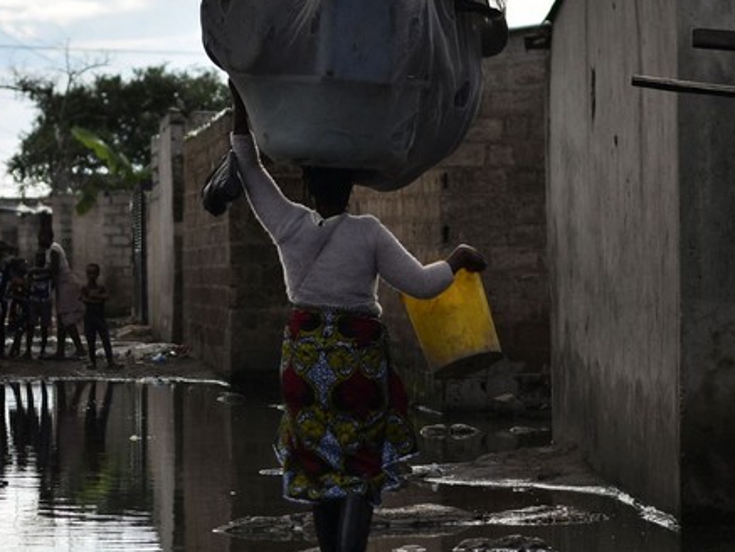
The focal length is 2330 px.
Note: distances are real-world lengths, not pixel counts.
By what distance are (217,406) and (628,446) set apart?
8633mm

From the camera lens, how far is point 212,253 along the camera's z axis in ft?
91.4

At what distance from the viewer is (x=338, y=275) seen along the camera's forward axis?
347 inches

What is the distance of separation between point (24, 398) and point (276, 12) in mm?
15156

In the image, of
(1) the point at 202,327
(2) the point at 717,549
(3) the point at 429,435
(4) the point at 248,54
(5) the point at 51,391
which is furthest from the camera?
(1) the point at 202,327

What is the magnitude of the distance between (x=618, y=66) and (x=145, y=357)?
59.0ft

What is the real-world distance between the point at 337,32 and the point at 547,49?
9970 mm

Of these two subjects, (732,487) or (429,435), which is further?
(429,435)

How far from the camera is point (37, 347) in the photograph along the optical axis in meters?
35.2

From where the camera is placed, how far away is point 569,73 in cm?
1620

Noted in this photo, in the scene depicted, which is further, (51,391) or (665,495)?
(51,391)

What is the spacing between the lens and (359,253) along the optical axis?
8803 millimetres

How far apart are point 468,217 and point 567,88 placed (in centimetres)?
453

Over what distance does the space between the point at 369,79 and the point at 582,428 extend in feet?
25.2

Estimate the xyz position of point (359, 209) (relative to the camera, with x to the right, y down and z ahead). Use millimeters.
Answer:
(-84, -663, 23214)

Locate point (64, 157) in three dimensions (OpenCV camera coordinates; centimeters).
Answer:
(-984, -385, 7548)

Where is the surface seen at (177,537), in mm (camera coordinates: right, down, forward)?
(-940, 1291, 11577)

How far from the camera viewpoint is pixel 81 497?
13555 mm

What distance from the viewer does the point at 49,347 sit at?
35.2 metres

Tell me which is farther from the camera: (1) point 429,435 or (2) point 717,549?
(1) point 429,435

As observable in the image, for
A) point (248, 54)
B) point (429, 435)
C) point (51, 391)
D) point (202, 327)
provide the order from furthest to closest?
point (202, 327) → point (51, 391) → point (429, 435) → point (248, 54)

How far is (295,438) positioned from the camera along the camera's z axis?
347 inches

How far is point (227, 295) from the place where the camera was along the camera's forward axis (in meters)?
26.1
